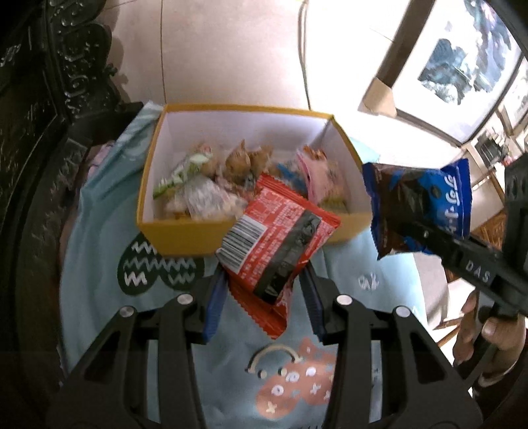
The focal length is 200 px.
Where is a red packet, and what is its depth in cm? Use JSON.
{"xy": [279, 231], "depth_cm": 10.8}
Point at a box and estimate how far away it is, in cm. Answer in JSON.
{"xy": [184, 125], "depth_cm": 33.6}
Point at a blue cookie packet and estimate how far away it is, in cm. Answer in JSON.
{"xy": [404, 194], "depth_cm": 14.4}
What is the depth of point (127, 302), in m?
0.24
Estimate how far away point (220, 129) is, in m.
0.36
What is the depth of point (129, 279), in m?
0.25
